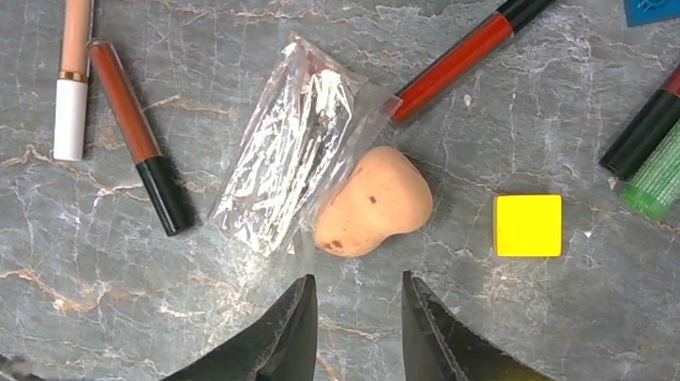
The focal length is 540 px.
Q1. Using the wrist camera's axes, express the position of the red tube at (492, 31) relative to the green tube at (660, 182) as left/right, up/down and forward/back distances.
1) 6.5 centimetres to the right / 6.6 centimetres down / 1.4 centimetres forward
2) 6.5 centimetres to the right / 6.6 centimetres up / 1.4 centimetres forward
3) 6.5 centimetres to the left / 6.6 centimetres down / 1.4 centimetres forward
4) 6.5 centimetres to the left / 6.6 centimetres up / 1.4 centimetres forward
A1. 4)

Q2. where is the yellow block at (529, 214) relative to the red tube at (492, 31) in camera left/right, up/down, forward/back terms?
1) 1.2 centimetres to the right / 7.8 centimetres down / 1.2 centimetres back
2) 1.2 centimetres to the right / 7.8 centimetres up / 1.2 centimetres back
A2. 1)

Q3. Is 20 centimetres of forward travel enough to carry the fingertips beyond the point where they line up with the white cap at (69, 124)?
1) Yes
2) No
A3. 1)

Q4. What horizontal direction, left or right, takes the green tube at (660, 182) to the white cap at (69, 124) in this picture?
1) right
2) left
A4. 2)

